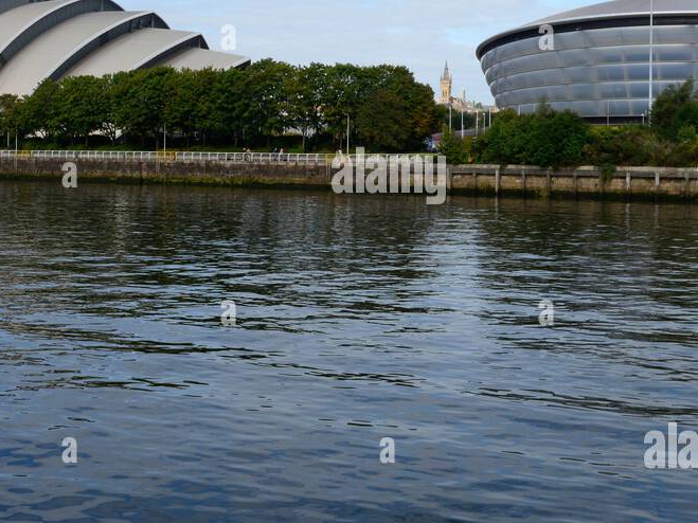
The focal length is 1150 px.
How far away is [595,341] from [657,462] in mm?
9478

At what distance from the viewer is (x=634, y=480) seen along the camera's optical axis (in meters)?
14.2

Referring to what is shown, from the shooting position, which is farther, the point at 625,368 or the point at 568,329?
the point at 568,329

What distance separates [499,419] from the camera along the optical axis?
17.4 meters

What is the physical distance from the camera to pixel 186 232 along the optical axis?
53748mm

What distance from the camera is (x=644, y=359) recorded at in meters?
22.2

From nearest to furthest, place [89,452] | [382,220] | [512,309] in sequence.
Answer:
[89,452], [512,309], [382,220]

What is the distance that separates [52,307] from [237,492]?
1612cm

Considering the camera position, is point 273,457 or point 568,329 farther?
point 568,329

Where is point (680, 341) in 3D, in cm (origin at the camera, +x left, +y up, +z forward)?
(-706, -170, 2424)

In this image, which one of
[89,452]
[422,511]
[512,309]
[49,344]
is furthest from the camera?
[512,309]

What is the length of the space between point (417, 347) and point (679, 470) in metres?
9.49

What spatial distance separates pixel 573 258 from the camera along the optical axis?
42.4 m

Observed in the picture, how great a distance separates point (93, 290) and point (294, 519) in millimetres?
20350

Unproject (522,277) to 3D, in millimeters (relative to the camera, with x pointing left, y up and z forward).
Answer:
(-5494, -518, 36084)

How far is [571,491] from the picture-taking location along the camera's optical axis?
45.1ft

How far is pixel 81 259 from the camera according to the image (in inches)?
1586

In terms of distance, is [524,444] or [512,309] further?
[512,309]

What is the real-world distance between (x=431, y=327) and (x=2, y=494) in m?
14.1

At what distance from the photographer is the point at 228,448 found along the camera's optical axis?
51.1ft

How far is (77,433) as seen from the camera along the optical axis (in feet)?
53.6

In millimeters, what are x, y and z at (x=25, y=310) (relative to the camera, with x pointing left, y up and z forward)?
(7754, -1176, 27885)

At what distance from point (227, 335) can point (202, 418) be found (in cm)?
757
